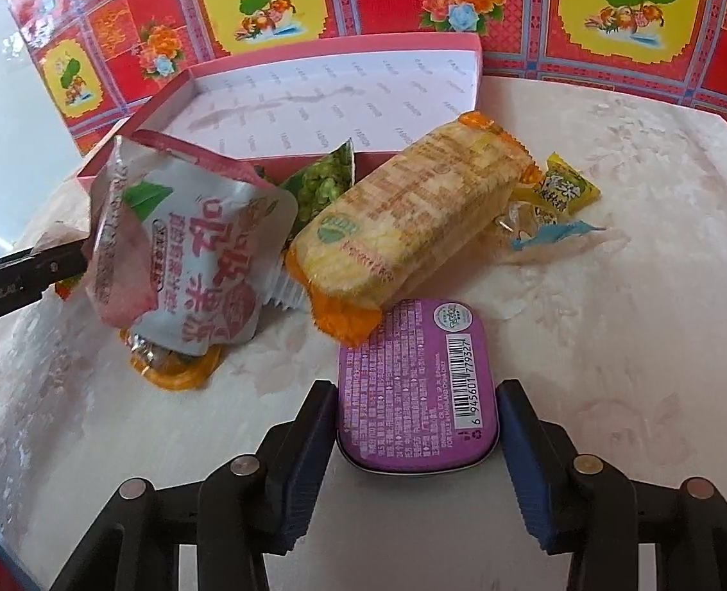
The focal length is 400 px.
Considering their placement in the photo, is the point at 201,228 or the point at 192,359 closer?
the point at 201,228

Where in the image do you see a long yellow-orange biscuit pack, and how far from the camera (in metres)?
[412,217], 0.122 metres

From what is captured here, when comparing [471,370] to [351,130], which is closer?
[471,370]

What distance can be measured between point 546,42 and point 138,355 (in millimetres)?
332

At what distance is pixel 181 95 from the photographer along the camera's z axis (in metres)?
0.322

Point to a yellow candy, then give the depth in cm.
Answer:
[566,191], 16.3 cm

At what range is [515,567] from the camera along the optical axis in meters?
0.092

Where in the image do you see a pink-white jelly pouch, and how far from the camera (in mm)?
(194,268), 127 mm

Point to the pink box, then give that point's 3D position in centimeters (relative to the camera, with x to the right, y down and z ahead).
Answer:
(348,45), at (-1.9, -20.6, 28.0)

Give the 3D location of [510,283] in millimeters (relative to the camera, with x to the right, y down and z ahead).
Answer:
(59, -5, 151)

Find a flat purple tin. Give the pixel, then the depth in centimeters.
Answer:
(416,390), 11.3 centimeters

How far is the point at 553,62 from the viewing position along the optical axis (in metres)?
0.248

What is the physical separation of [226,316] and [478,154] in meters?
0.109

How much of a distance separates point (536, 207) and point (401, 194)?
0.071m

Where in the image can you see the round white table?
(675,339)

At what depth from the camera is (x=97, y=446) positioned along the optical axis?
141 millimetres

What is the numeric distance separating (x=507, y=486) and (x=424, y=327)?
5.8cm

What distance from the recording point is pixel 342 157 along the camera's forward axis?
160 millimetres

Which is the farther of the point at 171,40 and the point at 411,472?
the point at 171,40

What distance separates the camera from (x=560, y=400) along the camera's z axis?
0.392ft

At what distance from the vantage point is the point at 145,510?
0.064 meters

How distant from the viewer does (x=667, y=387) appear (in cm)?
10.9

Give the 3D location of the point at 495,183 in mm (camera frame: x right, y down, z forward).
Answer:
(44, -39, 125)
